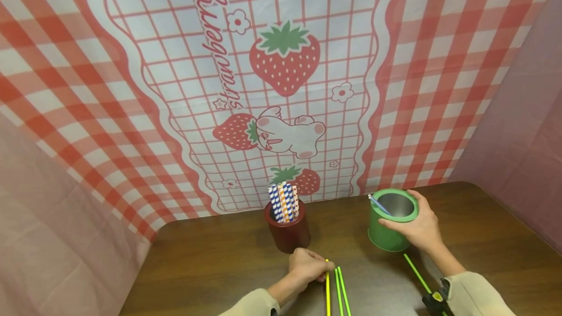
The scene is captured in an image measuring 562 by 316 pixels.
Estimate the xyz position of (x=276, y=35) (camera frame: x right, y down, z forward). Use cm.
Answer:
(-0.8, -22.4, 36.8)

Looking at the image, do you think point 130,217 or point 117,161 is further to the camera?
point 130,217

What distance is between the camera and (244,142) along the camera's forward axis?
1.748 feet

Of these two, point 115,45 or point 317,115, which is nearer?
point 115,45

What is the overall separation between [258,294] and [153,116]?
1.404 feet

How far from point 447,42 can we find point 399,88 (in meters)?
0.115

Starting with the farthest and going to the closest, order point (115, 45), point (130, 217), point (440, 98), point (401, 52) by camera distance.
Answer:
point (130, 217) → point (440, 98) → point (401, 52) → point (115, 45)

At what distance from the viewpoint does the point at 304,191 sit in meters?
0.672

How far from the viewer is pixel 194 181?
0.622 m

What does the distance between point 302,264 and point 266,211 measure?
0.151m

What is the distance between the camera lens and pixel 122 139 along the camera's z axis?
0.512 meters

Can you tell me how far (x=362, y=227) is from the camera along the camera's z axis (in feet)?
2.016

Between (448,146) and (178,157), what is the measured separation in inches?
27.65

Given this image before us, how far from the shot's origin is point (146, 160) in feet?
1.824

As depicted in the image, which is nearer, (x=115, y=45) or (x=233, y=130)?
(x=115, y=45)

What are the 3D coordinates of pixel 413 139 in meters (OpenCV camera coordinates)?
(0.338, -0.051, 0.572)

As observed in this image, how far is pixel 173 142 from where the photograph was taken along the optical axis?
0.522m

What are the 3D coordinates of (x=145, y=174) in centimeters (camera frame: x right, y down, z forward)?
(-35.6, 4.8, 58.9)

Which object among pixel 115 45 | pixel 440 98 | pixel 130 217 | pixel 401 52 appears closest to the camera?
pixel 115 45

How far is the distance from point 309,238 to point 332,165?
0.743ft

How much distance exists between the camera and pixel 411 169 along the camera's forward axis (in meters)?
0.645

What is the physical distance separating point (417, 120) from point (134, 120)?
84.0cm

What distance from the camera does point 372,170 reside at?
2.087ft
